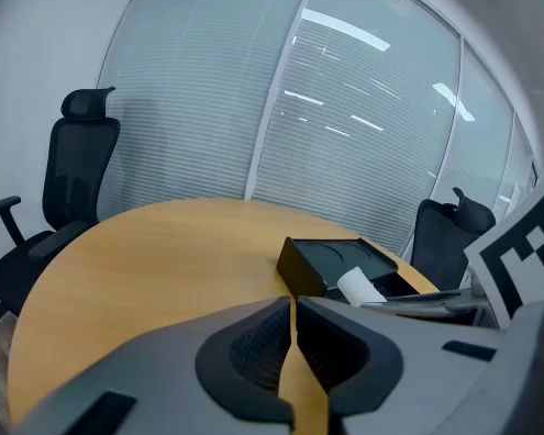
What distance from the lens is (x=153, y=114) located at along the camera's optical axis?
2.169 ft

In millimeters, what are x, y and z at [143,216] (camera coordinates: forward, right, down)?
(393, -344, -2)

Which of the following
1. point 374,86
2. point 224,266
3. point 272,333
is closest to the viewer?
point 272,333

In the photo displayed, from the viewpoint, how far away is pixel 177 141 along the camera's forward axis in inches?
27.94

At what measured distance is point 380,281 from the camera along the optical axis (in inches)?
11.36

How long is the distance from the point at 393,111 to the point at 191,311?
1077mm

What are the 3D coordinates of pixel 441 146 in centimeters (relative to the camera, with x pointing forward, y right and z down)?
(66.3, 102.0, -44.6)

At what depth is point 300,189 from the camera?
77.9 centimetres

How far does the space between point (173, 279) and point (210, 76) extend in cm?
82.6

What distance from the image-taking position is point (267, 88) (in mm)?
623

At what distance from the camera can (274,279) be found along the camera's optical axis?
303 millimetres

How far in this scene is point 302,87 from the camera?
2.017 ft

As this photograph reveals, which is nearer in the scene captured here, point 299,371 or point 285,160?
point 299,371

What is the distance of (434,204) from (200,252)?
865 mm

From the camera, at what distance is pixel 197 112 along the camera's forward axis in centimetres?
66.5

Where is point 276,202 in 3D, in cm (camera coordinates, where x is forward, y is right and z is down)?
(80.2, 2.1, -7.2)

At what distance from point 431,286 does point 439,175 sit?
2.689 feet

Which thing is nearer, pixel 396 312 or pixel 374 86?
pixel 396 312

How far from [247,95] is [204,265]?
0.71 metres

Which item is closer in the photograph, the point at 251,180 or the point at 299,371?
the point at 299,371

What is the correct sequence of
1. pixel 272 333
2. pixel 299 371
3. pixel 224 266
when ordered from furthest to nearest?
1. pixel 224 266
2. pixel 299 371
3. pixel 272 333

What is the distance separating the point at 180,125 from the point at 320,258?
82.7 cm

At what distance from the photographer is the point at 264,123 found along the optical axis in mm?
665
